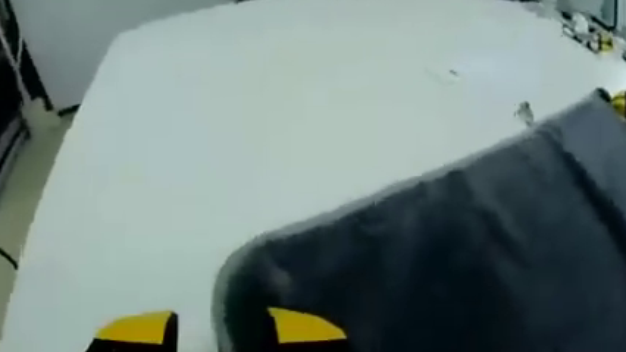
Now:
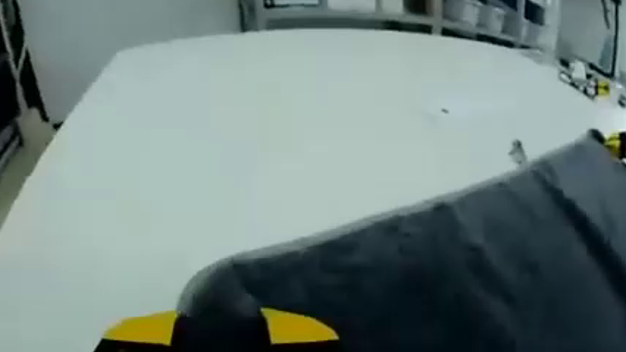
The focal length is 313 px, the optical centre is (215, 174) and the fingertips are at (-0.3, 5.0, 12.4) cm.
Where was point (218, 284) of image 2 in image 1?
[255, 266]
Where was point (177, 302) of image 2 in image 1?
[214, 286]
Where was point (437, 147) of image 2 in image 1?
[447, 111]
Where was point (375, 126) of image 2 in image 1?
[386, 92]
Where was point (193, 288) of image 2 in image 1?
[228, 268]
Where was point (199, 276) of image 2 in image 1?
[233, 257]
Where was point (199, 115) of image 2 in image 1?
[211, 92]
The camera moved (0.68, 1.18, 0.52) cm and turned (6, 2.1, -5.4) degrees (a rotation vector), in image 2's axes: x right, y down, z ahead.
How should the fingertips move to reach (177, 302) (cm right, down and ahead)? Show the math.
In image 1: (214, 286)
Lens distortion: too large to triangulate
Estimated depth ≈ 15.5 cm
Right of the camera ≈ -2.1 cm
Down from the camera ≈ 6.8 cm
Offset = (right, down, depth) - fingertips = (-2.1, 6.8, 15.5) - (-0.3, 5.0, 12.4) = (-1.8, 1.8, 3.1) cm
Between the fingers? no
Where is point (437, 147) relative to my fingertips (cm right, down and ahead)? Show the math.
In image 1: (447, 111)
Lens distortion: too large to triangulate
Estimated depth ≈ 24.9 cm
Right of the camera ≈ 21.7 cm
Down from the camera ≈ -2.7 cm
Offset = (right, down, depth) - fingertips = (21.7, -2.7, 24.9) - (-0.3, 5.0, 12.4) = (22.0, -7.7, 12.5) cm
Between the fingers? no
